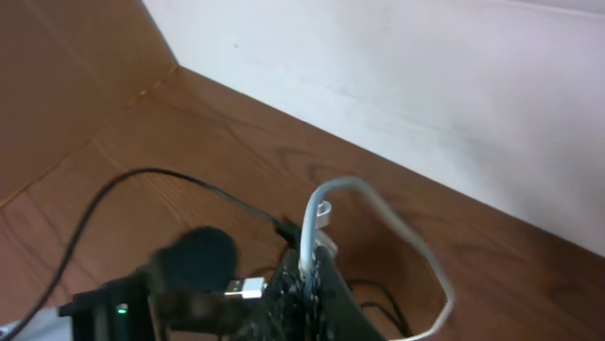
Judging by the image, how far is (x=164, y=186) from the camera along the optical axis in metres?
0.72

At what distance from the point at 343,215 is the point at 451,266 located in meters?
0.20

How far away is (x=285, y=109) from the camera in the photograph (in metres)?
0.76

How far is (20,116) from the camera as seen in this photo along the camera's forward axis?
76.2 cm

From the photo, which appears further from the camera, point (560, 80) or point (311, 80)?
point (311, 80)

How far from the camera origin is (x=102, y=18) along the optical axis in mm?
788

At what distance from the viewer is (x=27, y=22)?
691 millimetres

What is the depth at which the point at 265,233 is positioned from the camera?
23.76 inches

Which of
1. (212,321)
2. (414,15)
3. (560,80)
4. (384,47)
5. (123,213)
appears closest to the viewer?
(212,321)

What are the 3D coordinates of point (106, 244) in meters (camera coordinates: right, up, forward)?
(-0.422, -0.165, 0.664)

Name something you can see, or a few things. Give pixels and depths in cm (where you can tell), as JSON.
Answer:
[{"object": "white cable", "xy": [379, 205]}, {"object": "white wall", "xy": [426, 65], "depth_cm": 41.9}]

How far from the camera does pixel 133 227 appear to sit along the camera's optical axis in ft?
2.22

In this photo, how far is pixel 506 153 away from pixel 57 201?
977 millimetres

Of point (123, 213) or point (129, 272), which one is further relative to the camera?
point (123, 213)

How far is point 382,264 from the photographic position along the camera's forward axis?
526 mm

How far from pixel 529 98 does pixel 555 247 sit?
0.28 m

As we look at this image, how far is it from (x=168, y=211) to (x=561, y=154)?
2.301ft

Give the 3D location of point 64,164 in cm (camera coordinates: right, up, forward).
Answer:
(-65.4, 1.4, 84.6)
